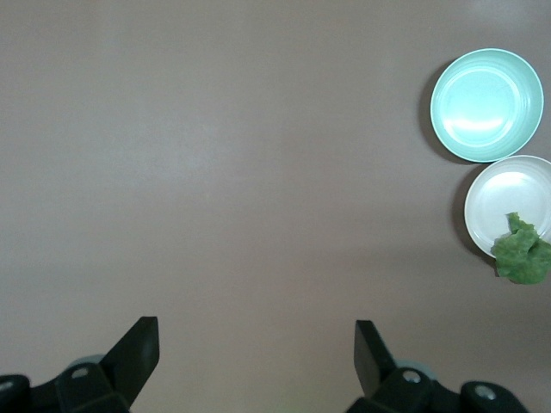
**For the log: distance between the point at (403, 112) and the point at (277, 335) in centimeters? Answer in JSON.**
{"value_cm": 49.8}

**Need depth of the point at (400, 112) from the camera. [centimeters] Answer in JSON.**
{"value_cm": 62.2}

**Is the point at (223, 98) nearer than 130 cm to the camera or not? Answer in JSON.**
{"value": true}

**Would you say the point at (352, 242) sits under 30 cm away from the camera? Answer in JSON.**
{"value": false}

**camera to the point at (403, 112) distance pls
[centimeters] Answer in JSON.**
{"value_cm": 62.2}

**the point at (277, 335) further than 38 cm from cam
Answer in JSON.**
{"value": true}

